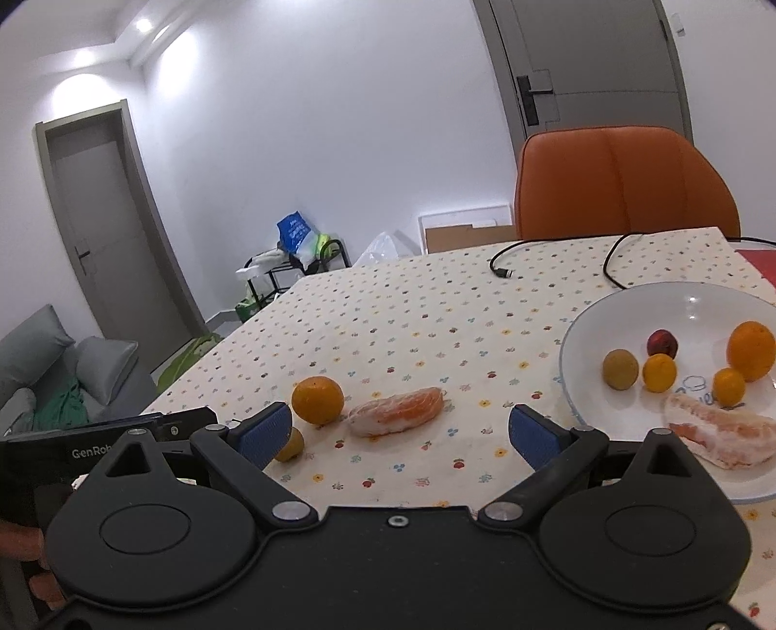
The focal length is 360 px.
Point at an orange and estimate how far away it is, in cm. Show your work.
Location: (316, 399)
Edge pixels: (294, 388), (341, 411)
Size in the image = √((341 − 294)² + (411 − 388)²) = 52 px
Actual size ≈ 3.9 cm
Distance = focal length × actual size / size in the image = 360 × 3.9 / 52 = 27.0 cm
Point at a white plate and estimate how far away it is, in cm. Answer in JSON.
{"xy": [702, 316], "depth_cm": 21.3}
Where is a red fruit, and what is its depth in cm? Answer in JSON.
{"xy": [661, 342], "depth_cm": 20.4}
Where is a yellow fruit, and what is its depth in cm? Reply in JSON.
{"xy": [658, 372], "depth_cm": 18.4}
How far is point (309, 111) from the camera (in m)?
1.654
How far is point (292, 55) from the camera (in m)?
1.501
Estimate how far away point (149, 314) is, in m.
2.252
